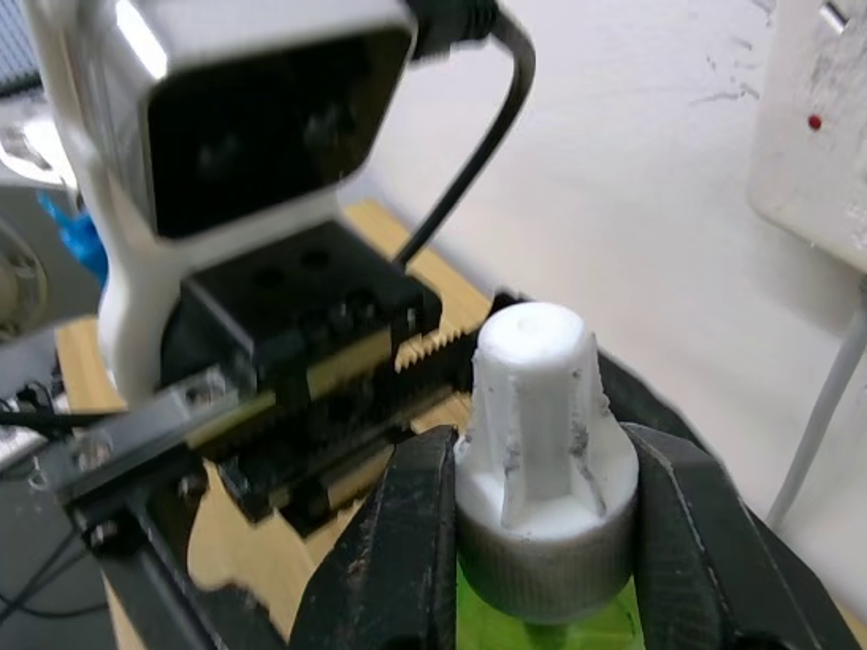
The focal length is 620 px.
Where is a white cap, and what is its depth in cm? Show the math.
Position in the image: (546, 460)
Endpoints: (546, 303), (546, 622)
Size in pixels = 622 − 303 = 319 px
True size ≈ 4.3 cm
Distance = focal length × true size ÷ size in pixels = 620 × 4.3 ÷ 319 = 8.4 cm
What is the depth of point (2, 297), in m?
0.172
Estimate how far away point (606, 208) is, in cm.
31.1
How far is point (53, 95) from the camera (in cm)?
10.0
